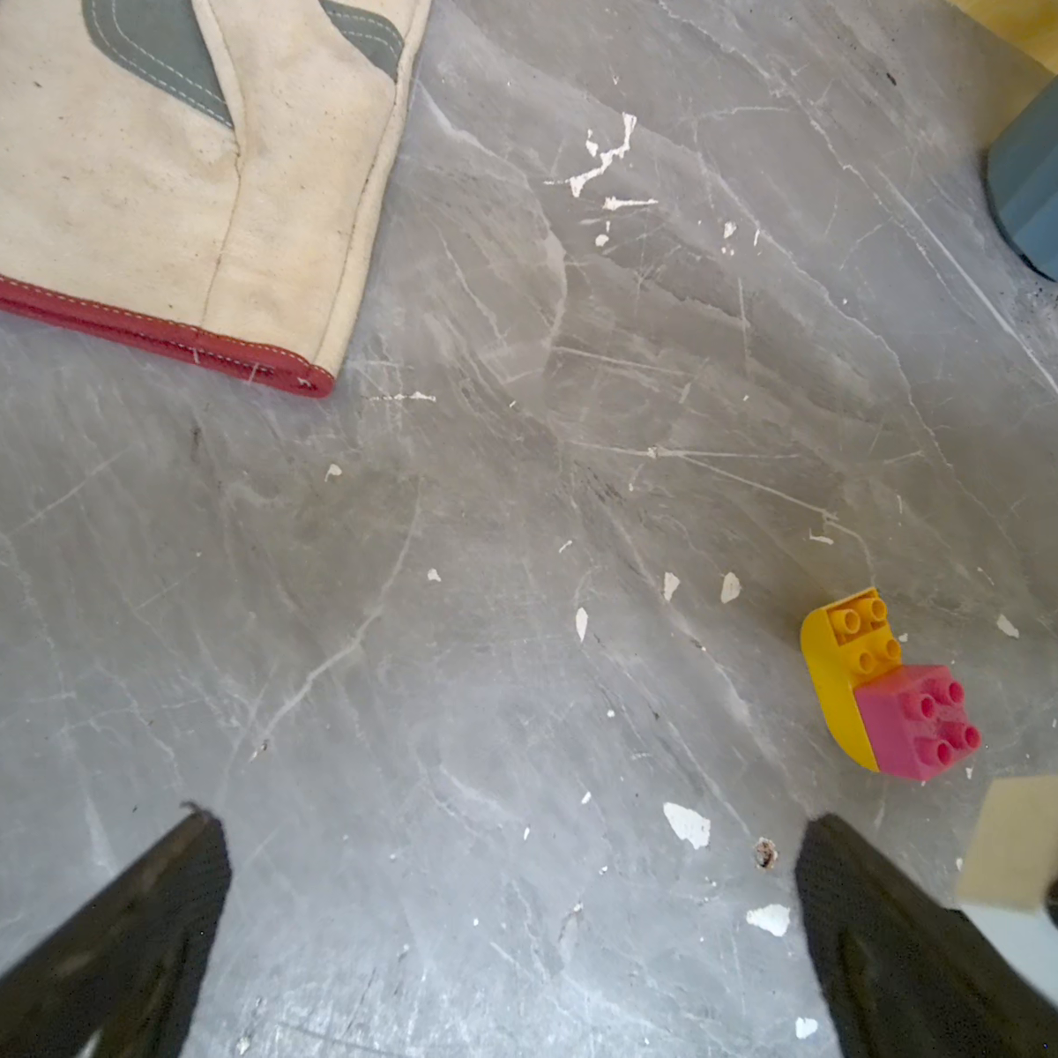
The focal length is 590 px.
Operator: Look at the glove: is the pink brick seen at (925, 736) to its left or its right in the photo?
1: right
2: left
Robot: 1
Operator: So the gripper opens to 2 centimetres. Is the pink brick seen at (925, 736) narrow enough for it?
1: Yes
2: No
Robot: 2
Operator: What vertical direction in the picture is the pink brick seen at (925, 736) from the glove, up or down?
1: up
2: down
Robot: 2
